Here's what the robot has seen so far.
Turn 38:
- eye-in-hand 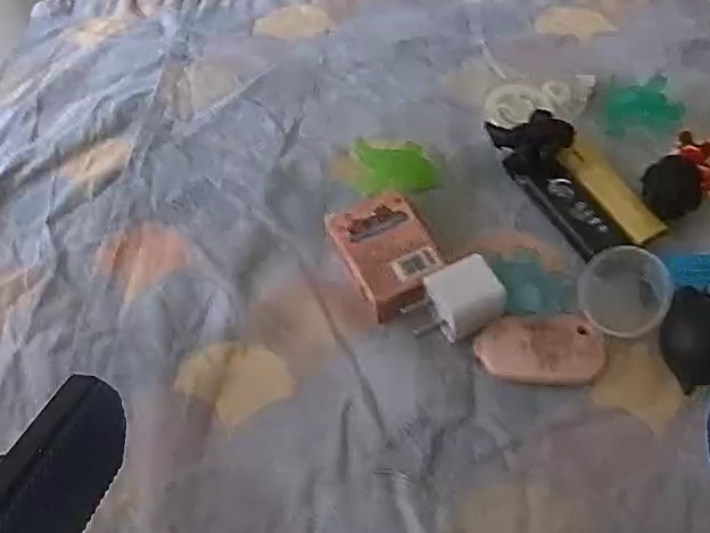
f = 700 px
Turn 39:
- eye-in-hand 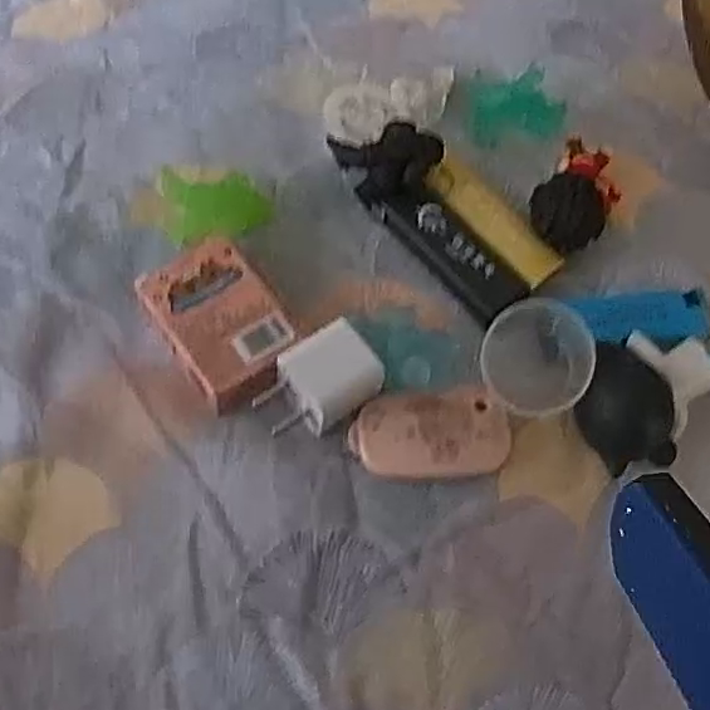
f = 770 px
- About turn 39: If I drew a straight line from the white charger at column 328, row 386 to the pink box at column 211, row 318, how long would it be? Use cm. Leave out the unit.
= 5.0
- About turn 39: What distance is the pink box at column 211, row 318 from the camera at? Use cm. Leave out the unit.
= 27.8
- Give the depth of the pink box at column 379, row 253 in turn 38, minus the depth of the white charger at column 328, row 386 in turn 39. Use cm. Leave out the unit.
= 7.1
